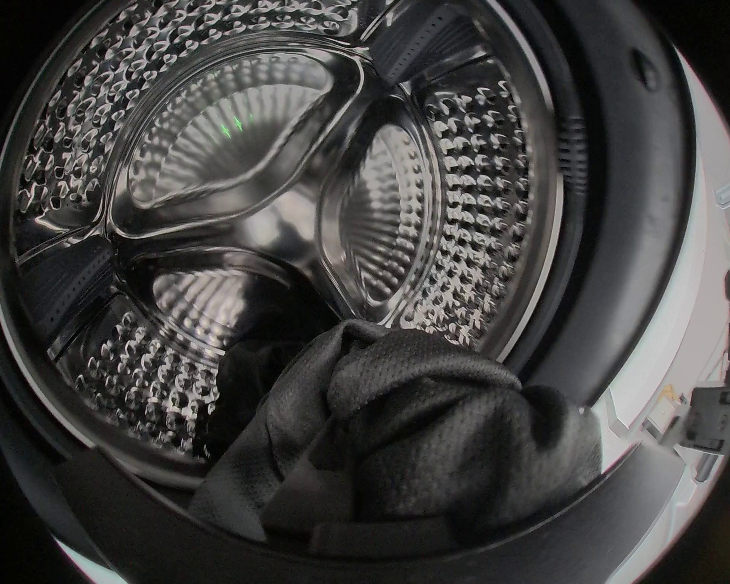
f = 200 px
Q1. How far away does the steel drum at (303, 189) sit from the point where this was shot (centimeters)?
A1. Maybe 20.4 cm.

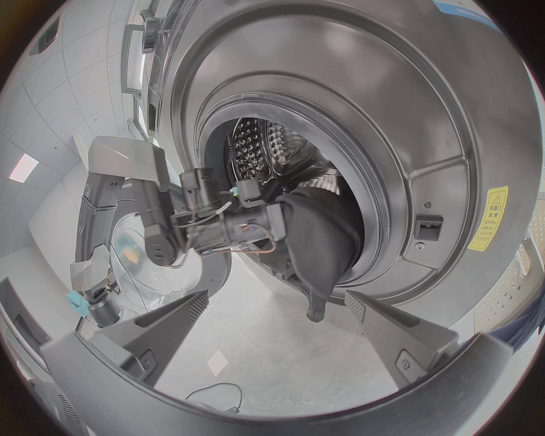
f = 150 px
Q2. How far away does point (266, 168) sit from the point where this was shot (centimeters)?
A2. Maybe 55.6 cm.

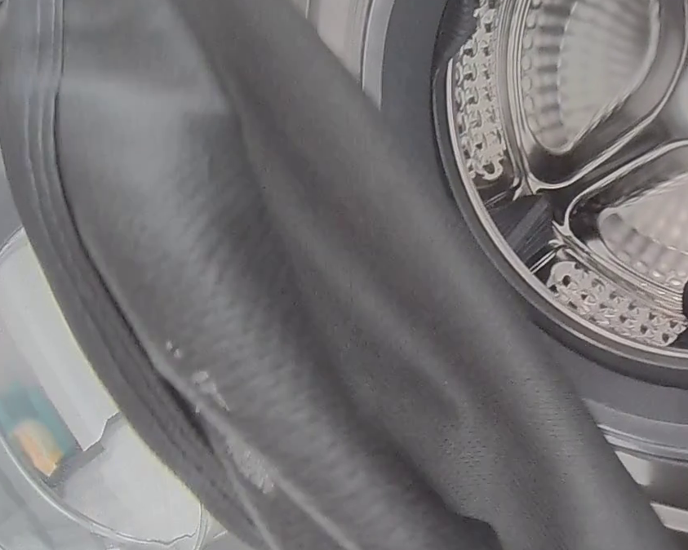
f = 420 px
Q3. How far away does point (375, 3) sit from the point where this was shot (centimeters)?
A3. Maybe 21.0 cm.

